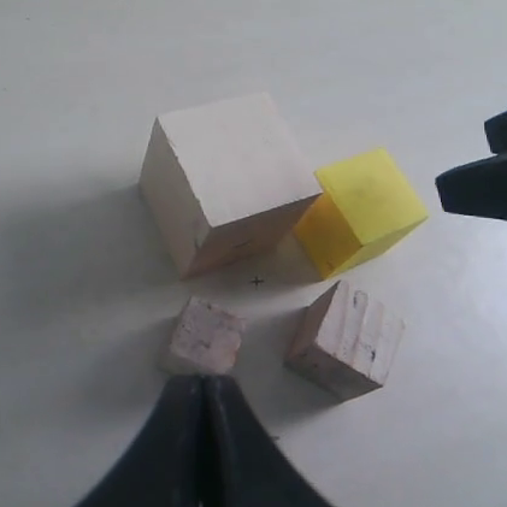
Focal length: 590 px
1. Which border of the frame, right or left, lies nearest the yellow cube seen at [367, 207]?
right
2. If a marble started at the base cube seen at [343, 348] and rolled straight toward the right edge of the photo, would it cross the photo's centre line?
no
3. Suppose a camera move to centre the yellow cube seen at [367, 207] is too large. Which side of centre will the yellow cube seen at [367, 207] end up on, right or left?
left
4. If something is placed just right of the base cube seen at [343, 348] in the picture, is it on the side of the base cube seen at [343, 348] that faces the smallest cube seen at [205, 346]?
no
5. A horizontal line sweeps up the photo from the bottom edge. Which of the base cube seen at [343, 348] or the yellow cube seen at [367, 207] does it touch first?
the base cube
